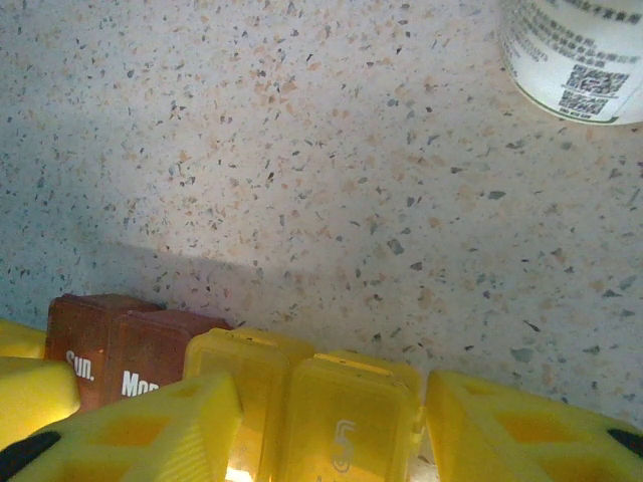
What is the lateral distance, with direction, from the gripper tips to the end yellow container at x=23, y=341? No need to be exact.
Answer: 10 centimetres left.
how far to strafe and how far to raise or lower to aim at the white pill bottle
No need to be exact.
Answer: 4 centimetres right, 7 centimetres up.
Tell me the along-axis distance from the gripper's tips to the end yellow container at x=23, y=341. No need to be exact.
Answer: 3 centimetres.
